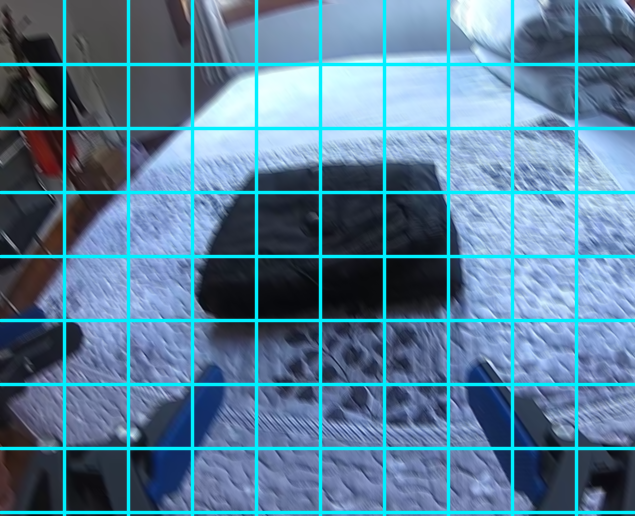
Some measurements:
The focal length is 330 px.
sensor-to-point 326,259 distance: 35 cm.
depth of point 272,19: 164 cm.
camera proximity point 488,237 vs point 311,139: Point 488,237.
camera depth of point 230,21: 168 cm.
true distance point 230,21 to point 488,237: 218 cm.
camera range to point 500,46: 74 cm.
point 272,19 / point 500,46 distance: 151 cm.
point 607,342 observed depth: 25 cm.
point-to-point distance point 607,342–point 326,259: 35 cm.
